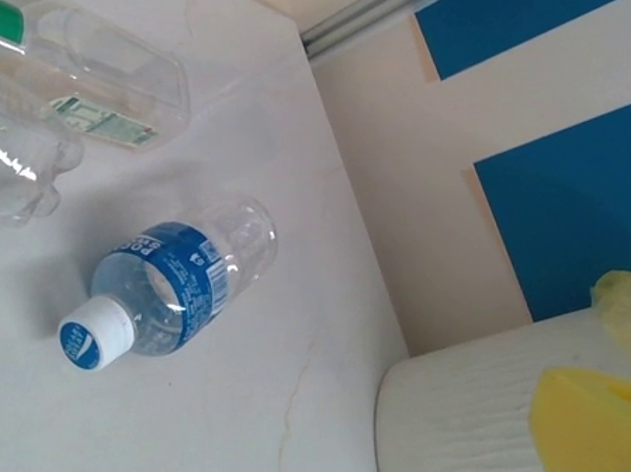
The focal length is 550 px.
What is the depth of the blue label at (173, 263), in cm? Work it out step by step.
Real size ≈ 5.8 cm
Endpoints: (151, 228), (210, 319)
Size in pixels = √((210 - 151)² + (319 - 228)²) = 108 px
Distance = focal length · real size / size in pixels = 550 · 5.8 / 108 = 29.5 cm
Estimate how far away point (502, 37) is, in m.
0.65
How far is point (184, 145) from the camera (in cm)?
43.1
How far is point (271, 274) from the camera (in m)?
0.46
